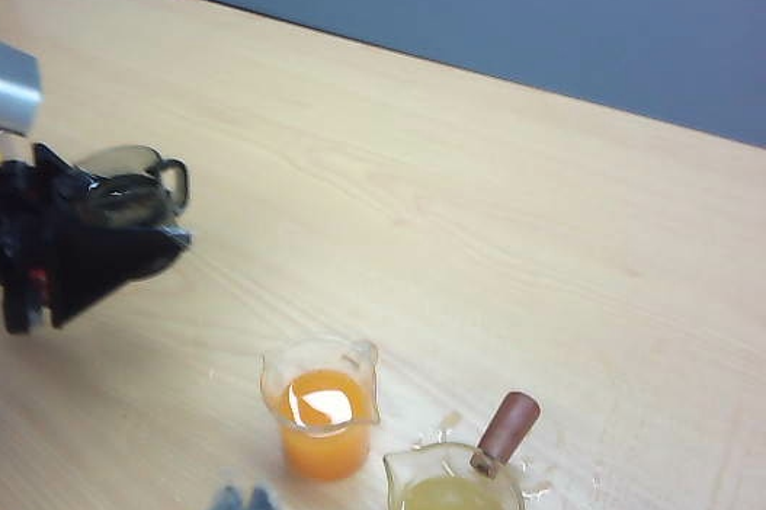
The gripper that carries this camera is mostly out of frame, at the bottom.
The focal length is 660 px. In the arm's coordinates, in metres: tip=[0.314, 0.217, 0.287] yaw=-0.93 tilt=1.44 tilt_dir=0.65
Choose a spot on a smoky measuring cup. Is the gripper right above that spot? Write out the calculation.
Smoky measuring cup: at (130, 179)
Spot straight below the gripper: below the picture
Offset right in the picture ≈ -0.108 m
Offset up in the picture ≈ 0.267 m
Picture right, in the arm's axes = (cos(yaw), sin(yaw)) = (cos(-0.93), sin(-0.93)) = (0.598, -0.802)
Picture up, in the arm's axes = (-sin(yaw), cos(yaw)) = (0.802, 0.598)
Move = offset right × picture right + offset up × picture up = -0.108 × (0.598, -0.802) + 0.267 × (0.802, 0.598) = (0.150, 0.246) m
New position = tip + move = (0.314, 0.217) + (0.150, 0.246) = (0.464, 0.463) m
Length of the move = √(0.150² + 0.246²) = 0.288 m
Lined up (within 0.02 m)? 0.288 ≥ 0.02, so no
